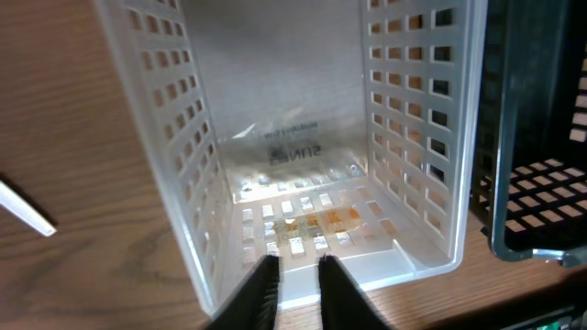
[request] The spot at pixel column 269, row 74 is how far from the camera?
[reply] around 18.4 cm
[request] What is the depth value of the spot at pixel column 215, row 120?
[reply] around 18.9 cm
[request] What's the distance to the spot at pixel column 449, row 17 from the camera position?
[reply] around 11.1 cm
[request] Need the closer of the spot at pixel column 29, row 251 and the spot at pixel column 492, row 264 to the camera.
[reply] the spot at pixel column 29, row 251
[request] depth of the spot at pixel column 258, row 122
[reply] around 19.4 cm
